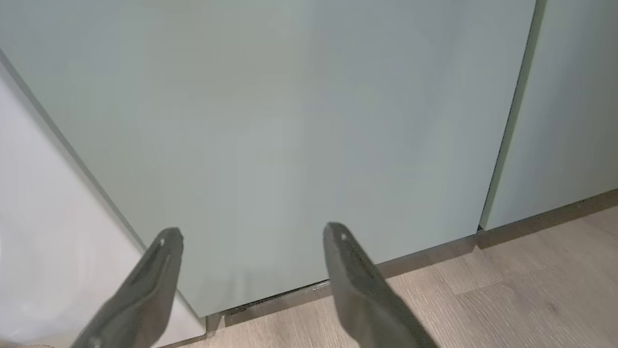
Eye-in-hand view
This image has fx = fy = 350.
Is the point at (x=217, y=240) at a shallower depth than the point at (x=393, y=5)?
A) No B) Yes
A
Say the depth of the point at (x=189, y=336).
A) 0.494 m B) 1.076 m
A
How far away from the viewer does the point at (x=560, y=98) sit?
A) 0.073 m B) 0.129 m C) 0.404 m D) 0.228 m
C
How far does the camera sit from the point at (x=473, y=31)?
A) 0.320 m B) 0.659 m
A
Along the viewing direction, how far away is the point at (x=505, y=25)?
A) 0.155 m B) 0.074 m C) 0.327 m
C
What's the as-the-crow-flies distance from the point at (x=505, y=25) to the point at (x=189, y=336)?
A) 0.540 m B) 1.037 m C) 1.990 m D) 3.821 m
A
